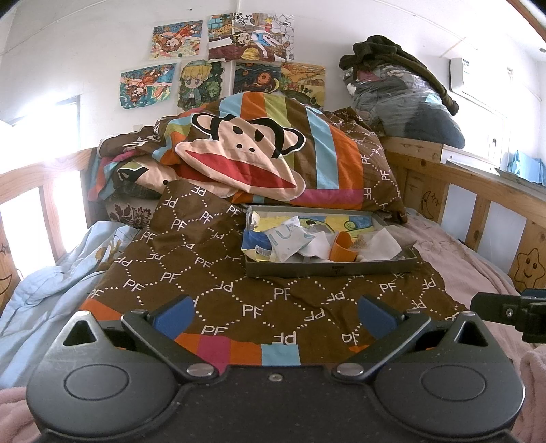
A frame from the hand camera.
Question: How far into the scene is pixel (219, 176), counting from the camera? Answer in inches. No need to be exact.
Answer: About 26 inches.

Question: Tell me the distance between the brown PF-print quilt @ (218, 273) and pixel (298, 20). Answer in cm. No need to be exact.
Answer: About 167 centimeters.

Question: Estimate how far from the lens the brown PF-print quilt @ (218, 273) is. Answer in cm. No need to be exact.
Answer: About 47 centimeters.

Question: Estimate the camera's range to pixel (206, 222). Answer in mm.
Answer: About 610 millimeters.

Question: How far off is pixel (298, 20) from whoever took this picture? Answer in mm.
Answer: About 1223 millimeters.

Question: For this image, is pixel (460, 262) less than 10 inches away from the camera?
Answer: No.

